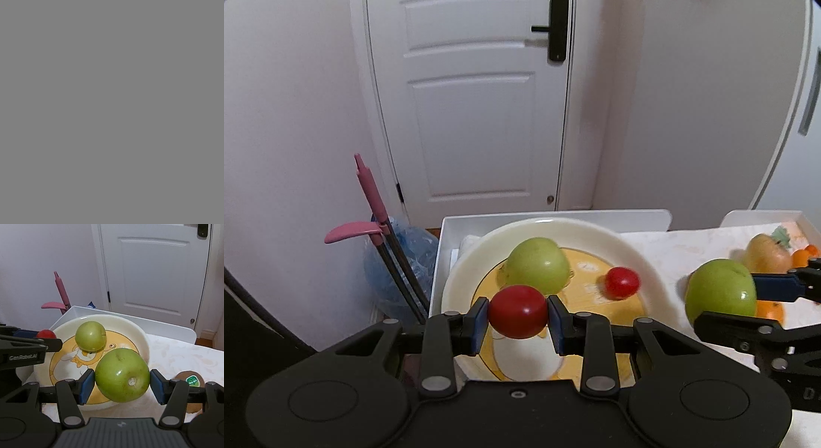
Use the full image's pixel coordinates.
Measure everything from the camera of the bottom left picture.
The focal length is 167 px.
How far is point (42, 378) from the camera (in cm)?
24.2
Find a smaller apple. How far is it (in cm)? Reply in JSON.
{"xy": [90, 335], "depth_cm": 27.7}
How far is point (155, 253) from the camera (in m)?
1.026
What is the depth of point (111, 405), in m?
0.200
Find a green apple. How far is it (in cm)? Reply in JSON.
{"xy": [122, 375], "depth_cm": 11.9}
